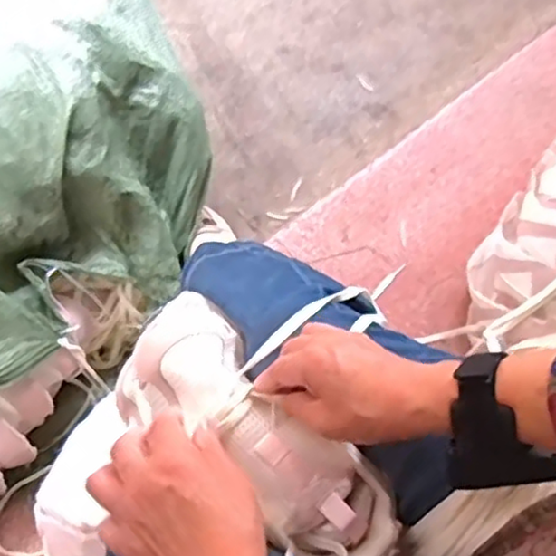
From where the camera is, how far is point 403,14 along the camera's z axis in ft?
3.594

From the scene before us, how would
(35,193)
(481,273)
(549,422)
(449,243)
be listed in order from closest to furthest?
(549,422) < (35,193) < (481,273) < (449,243)

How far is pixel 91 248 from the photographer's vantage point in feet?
2.716

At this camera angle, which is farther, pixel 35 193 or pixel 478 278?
pixel 478 278

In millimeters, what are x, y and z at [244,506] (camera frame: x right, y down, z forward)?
(-17, 127, 375)

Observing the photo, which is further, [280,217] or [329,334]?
[280,217]

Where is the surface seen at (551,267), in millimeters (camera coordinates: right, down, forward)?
(333, -13, 786)

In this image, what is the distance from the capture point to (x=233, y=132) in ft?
3.462

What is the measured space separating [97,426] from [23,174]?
29.4 cm

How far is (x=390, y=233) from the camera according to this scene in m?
0.966

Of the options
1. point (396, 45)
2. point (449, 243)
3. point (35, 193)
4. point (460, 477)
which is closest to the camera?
point (460, 477)

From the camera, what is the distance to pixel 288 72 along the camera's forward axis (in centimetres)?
107.1

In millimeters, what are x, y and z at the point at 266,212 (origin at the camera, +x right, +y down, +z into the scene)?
(-13, -96, 993)

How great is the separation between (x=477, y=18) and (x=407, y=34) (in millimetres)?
143

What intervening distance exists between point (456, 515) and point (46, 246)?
554 millimetres

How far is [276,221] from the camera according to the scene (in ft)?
3.233

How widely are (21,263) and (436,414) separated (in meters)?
0.557

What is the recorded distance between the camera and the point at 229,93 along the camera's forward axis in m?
1.080

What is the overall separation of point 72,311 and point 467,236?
55.2cm

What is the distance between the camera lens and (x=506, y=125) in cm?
101.8

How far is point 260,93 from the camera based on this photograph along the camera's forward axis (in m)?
1.073

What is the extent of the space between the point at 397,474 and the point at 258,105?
2.420 ft

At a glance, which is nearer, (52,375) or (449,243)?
(52,375)
